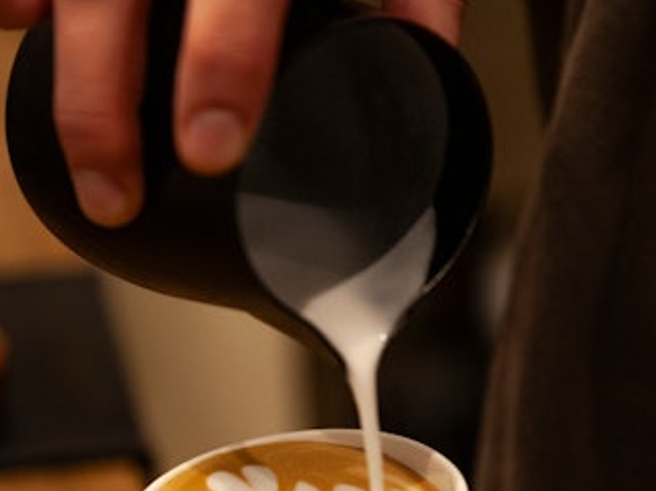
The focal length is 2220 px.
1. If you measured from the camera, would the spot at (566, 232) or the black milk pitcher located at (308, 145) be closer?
black milk pitcher located at (308, 145)
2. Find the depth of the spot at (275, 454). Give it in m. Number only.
0.578
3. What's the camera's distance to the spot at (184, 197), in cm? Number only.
51.8
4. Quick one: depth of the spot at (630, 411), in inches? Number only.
26.7
